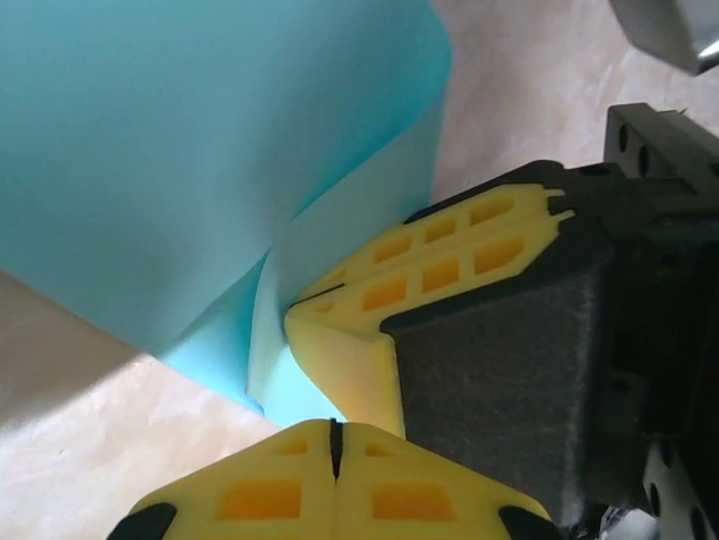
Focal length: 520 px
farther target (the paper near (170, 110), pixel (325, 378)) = Pixel (325, 378).
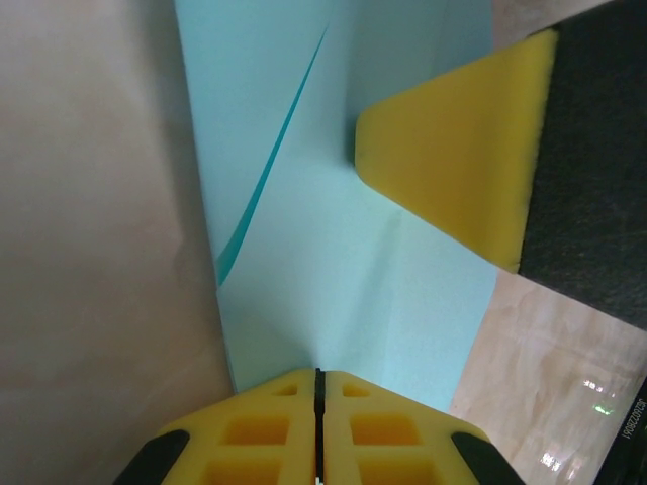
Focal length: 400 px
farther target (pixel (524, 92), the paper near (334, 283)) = The paper near (334, 283).
